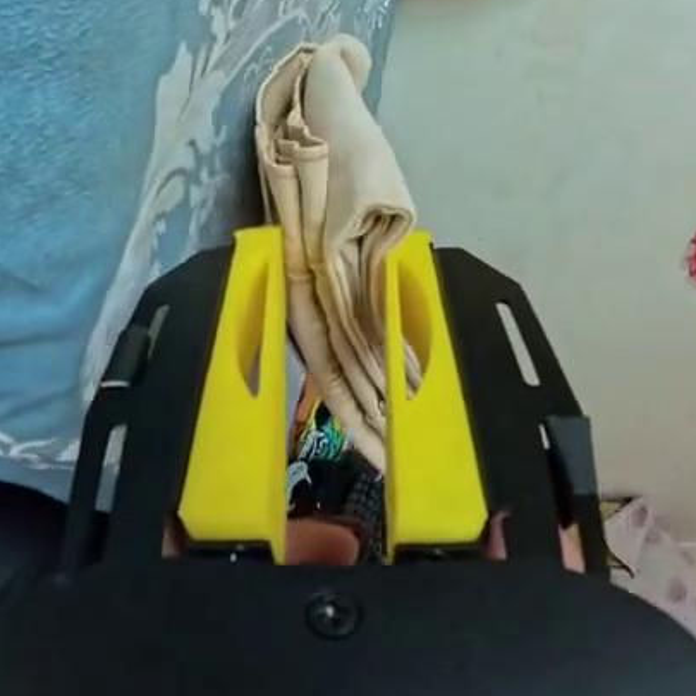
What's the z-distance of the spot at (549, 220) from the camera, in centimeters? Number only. 156.5
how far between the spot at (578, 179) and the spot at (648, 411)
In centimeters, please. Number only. 140.6
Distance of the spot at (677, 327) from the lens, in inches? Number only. 70.5
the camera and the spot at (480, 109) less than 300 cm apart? Yep
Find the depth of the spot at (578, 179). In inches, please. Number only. 56.2
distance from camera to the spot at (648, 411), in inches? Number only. 87.0
